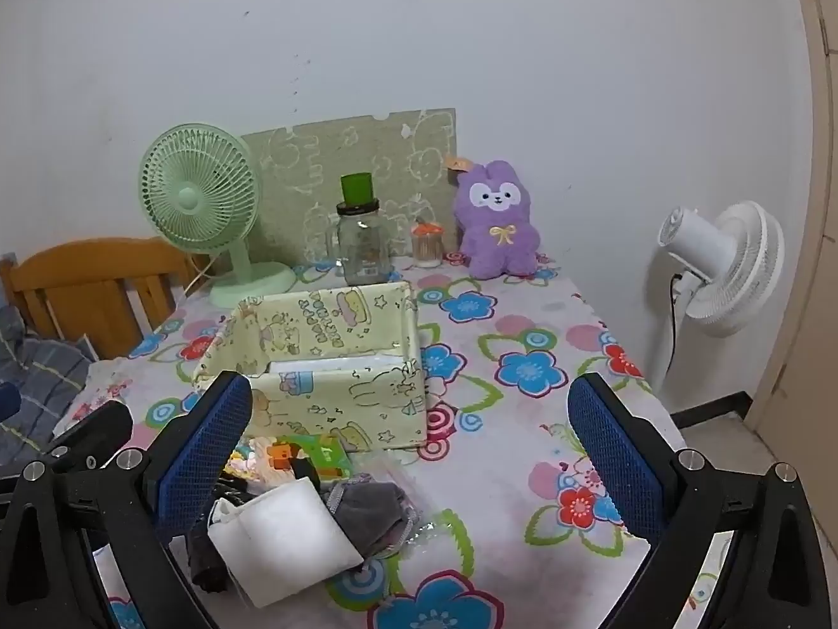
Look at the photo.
**Suppose the purple plush bunny slid a tiny bit right within the picture. Would its on-screen distance from the green lid grow?
A: no B: yes**
B

**To keep a tool well away from the purple plush bunny, on which side of the green lid should it wait, left or right in the image?
A: left B: right**
A

**If a spotlight crossed the photo starting at the right edge, would it light the green desk fan after or before lighting the centre?
A: after B: before**
A

**Hit the green desk fan sideways toward the nearest side edge of the frame. Which way is that, right or left?
A: left B: right**
A

